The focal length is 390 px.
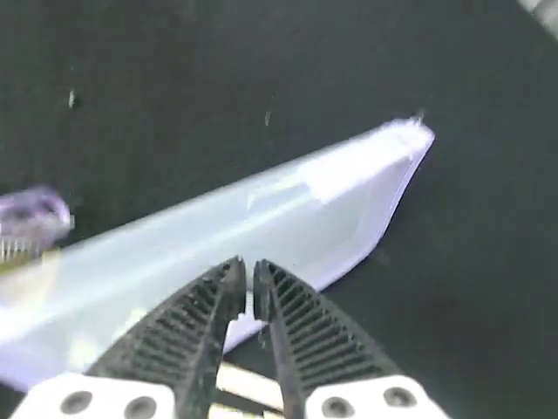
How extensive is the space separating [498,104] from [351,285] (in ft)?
0.61

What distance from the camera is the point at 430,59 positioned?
1.017ft

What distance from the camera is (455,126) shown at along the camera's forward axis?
31.1 centimetres

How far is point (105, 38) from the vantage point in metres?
0.28

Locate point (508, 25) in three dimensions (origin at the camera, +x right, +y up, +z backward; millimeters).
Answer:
(188, 145, -317)

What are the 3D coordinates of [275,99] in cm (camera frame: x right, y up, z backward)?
(0.1, 8.0, -29.5)

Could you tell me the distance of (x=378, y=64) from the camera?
1.002 ft

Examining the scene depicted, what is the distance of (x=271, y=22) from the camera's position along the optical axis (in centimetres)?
29.6

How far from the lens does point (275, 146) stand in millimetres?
294

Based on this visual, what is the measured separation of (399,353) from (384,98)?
195mm

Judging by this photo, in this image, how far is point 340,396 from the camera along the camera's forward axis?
0.246ft

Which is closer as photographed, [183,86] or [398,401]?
[398,401]

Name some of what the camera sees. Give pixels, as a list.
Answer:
- pouch (288, 209)

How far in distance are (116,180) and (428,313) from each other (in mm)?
252

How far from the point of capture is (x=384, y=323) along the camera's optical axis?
300 mm

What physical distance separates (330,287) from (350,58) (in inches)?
6.87

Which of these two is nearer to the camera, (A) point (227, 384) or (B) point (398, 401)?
(B) point (398, 401)
